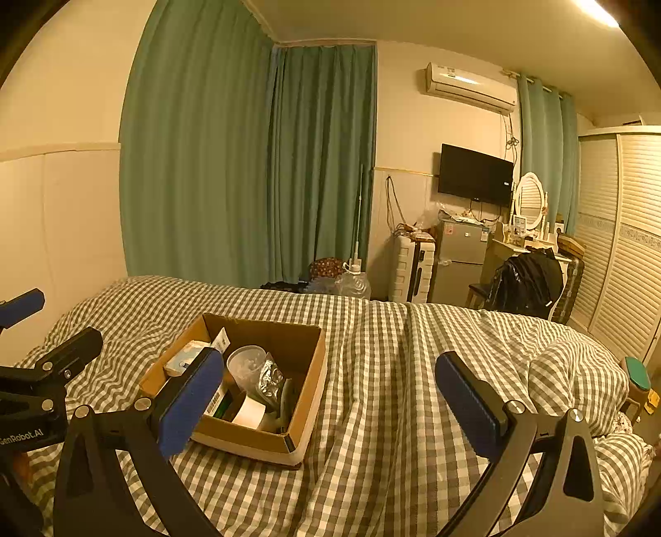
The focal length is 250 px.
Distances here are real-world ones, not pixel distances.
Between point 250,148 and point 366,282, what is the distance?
133.2cm

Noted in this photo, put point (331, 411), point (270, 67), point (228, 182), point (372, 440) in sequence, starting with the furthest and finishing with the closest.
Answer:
point (270, 67)
point (228, 182)
point (331, 411)
point (372, 440)

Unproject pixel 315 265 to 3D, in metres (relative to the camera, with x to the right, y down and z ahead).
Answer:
(-0.135, -0.109, 2.323)

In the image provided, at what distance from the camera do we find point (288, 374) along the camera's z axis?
406 mm

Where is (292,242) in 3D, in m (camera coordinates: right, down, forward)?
(-0.352, -0.325, 2.364)

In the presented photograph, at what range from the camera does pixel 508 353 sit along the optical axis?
0.385 meters

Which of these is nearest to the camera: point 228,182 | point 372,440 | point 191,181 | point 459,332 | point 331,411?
point 372,440

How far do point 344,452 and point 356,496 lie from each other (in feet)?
0.215

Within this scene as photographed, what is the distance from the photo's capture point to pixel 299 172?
2.135m

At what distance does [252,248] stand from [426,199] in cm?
151.3

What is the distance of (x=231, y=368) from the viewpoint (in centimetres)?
32.8

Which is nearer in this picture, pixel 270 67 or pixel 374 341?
pixel 374 341

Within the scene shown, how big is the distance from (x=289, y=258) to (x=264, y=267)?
0.865 ft

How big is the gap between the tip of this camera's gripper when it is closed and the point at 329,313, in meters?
0.462

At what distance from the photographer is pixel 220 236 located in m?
1.467

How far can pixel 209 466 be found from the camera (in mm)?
240

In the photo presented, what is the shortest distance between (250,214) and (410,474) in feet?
6.477

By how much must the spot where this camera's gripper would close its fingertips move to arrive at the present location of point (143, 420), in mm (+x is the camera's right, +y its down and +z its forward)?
(-59, 8, -76)

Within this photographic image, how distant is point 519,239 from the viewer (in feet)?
5.672

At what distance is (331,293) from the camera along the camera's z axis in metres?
1.724

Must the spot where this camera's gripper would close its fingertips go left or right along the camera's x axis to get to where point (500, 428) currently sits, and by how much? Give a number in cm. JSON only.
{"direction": "right", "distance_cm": 5.2}

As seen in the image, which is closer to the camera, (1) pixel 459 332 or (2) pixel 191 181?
(1) pixel 459 332

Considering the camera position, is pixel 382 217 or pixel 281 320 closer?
pixel 281 320

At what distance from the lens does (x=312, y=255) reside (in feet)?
7.919

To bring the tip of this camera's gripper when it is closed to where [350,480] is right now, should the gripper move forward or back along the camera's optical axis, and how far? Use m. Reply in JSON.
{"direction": "forward", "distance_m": 0.092}

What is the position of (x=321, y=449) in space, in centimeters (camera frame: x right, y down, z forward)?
(-1.2, 22.3, 27.7)

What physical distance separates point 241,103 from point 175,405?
194.7 centimetres
